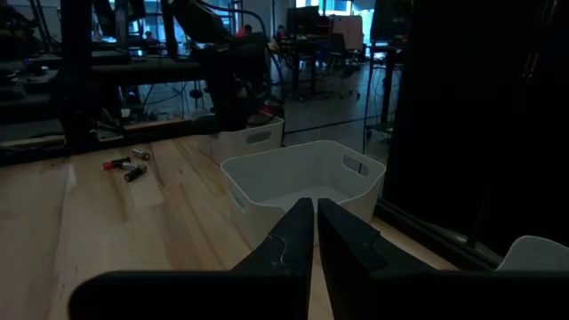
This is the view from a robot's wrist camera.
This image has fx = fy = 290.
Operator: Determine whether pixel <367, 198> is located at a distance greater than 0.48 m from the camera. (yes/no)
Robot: No.
